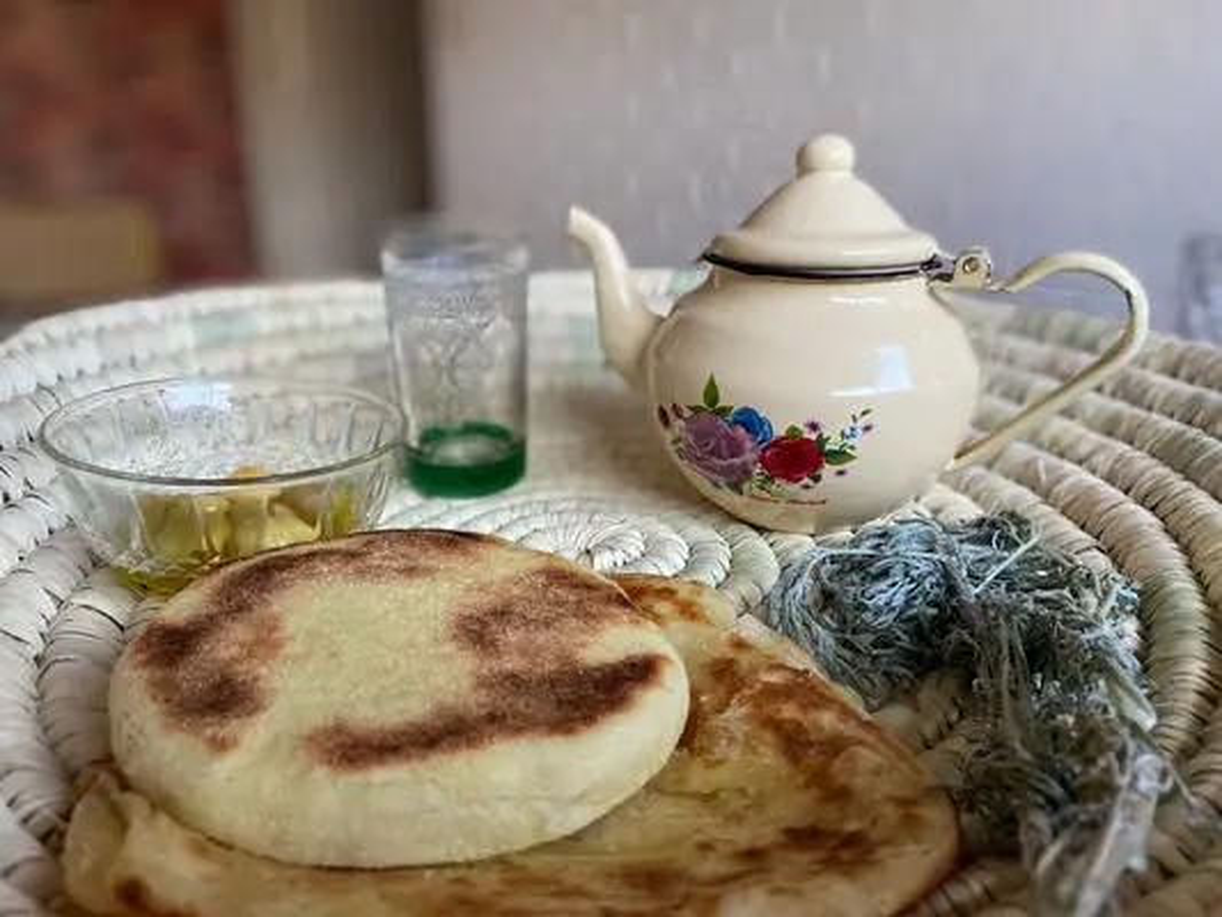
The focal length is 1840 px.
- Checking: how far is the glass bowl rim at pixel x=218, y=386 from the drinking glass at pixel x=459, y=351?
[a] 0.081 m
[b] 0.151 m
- [a] 0.081 m
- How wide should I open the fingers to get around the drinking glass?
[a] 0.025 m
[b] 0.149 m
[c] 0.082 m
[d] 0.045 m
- [d] 0.045 m
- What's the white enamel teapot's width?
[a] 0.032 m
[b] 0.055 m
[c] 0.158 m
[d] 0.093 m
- [c] 0.158 m
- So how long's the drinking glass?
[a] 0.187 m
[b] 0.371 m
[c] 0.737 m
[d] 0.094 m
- [d] 0.094 m
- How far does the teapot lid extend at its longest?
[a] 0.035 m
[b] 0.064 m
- [b] 0.064 m
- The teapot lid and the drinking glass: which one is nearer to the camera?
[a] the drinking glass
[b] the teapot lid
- [b] the teapot lid
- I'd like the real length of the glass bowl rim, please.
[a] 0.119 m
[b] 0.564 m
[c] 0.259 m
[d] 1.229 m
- [a] 0.119 m
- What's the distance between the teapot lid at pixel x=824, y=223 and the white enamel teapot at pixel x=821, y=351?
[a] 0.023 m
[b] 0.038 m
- [b] 0.038 m
